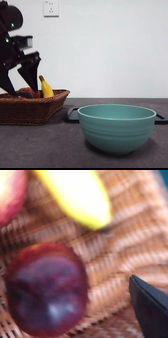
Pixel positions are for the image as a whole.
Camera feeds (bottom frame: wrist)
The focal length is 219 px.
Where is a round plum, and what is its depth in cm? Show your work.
Location: (46, 288)
Edge pixels: (6, 295), (88, 285)
Span in the image = √((88 - 6)² + (295 - 285)²) = 83 px
Actual span ≈ 5.3 cm
Depth = focal length · actual span / span in the image = 219 · 5.3 / 83 = 14.0 cm
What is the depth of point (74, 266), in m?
0.13
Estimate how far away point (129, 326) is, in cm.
17.6
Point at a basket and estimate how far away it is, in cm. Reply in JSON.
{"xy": [137, 235], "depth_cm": 17.2}
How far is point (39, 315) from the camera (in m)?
0.13
